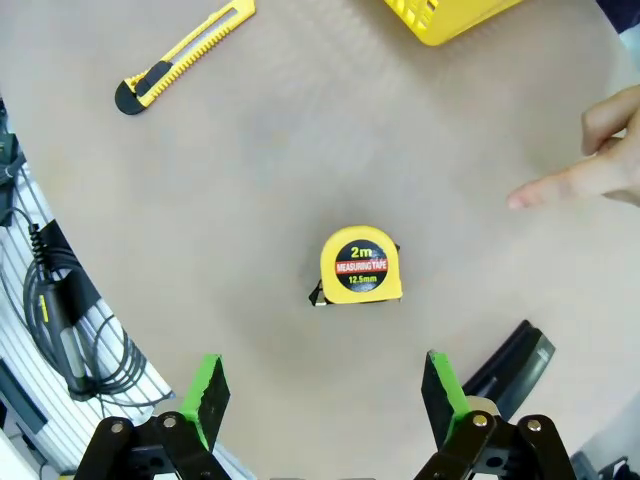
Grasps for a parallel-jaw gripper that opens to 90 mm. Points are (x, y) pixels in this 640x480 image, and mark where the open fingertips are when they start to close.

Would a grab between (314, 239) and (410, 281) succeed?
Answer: Yes

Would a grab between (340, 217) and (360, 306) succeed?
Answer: Yes

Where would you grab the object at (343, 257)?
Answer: [[295, 283], [403, 243]]

